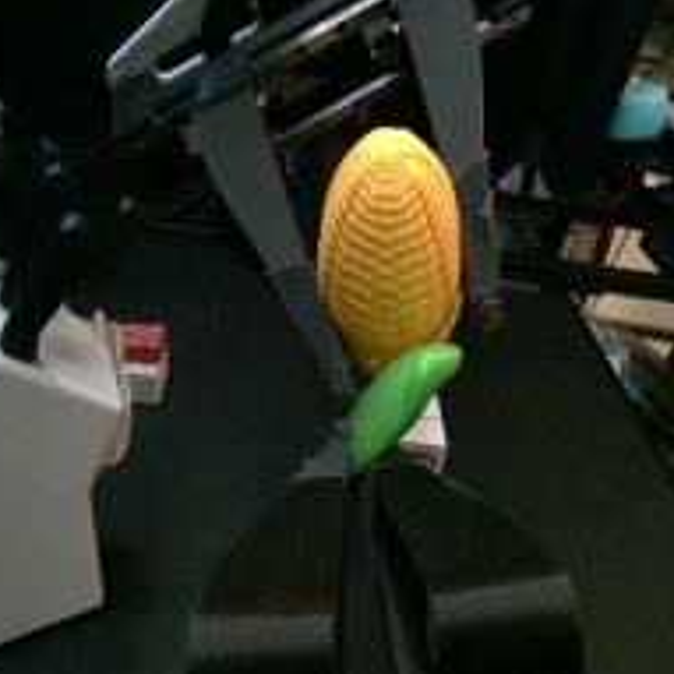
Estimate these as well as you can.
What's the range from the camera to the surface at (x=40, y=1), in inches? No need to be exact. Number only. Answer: 26
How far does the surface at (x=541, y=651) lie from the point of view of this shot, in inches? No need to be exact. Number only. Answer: 3
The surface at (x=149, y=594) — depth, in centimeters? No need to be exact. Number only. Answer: 32
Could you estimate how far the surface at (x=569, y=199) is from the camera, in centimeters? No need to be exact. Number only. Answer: 78
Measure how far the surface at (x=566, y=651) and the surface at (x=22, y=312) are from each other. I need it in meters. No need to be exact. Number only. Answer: 0.23
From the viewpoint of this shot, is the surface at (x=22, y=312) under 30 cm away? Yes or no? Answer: Yes.
